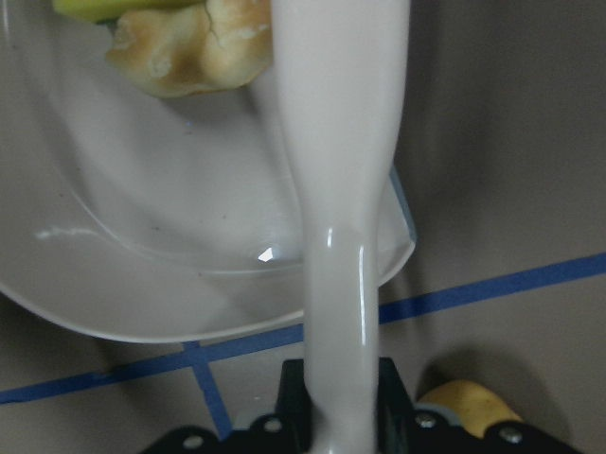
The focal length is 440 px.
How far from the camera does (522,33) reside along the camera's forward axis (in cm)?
18.0

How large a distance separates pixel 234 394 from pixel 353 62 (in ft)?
0.614

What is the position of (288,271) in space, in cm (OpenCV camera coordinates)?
(-0.8, 2.1, 20.6)

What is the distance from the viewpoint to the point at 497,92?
7.35 inches

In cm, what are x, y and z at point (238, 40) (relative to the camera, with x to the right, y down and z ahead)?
(-2.3, -6.4, 15.0)

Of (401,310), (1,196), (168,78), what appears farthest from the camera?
(401,310)

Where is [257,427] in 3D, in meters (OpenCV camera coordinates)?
(-0.012, 0.051, 0.112)

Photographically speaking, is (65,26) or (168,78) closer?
(168,78)

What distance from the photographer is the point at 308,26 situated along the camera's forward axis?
0.123 meters

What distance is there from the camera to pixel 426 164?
19.7 centimetres

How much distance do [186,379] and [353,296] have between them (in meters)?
0.150

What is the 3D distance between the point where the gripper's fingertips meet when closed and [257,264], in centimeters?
7.2

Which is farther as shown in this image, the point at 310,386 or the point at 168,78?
the point at 168,78

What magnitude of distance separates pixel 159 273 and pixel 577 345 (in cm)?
20.2

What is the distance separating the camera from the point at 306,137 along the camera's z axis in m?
0.129

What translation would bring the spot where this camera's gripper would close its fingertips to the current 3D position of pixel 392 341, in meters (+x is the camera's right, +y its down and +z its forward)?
(0.032, 0.000, 0.061)

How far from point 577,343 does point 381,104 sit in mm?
163

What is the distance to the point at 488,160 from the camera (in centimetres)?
19.4

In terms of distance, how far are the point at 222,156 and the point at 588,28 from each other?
161mm

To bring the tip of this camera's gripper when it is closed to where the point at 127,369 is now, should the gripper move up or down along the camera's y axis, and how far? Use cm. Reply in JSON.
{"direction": "down", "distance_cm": 2.2}

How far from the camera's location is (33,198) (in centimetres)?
19.1

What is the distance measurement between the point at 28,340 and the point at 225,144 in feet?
0.543

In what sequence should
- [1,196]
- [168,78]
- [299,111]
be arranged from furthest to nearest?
[1,196], [168,78], [299,111]

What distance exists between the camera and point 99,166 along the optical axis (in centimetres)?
20.0

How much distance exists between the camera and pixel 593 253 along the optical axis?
19.8cm

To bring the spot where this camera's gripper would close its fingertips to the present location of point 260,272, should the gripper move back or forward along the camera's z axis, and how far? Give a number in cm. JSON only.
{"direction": "forward", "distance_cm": 4.8}

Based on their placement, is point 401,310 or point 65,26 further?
point 401,310
